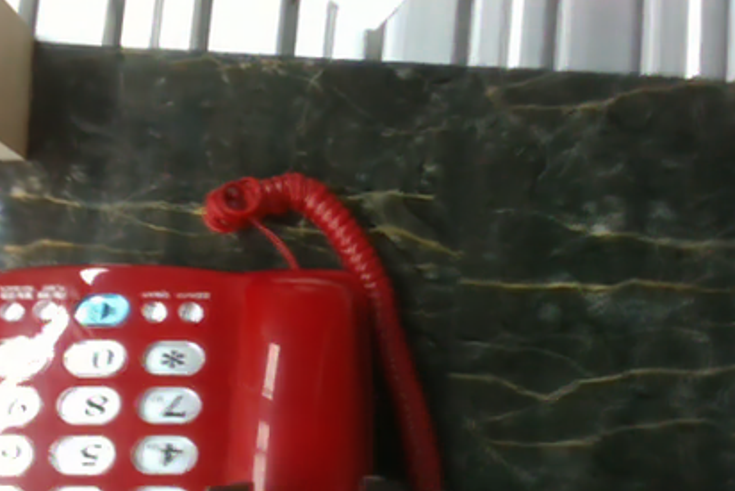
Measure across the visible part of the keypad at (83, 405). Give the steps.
Actual size ≈ 2.3 cm
Opposite edges: (59, 405), (120, 405)
Size in the image = 120 - 59 = 61 px
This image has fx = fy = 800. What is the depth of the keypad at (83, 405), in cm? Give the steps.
Distance = focal length * actual size / size in the image = 800 * 2.3 / 61 = 30.2 cm
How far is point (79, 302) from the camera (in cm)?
31.3
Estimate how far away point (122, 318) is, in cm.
31.2
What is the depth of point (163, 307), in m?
0.31
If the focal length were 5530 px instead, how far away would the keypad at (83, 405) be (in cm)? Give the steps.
Distance = focal length * actual size / size in the image = 5530 * 2.3 / 61 = 208.5 cm
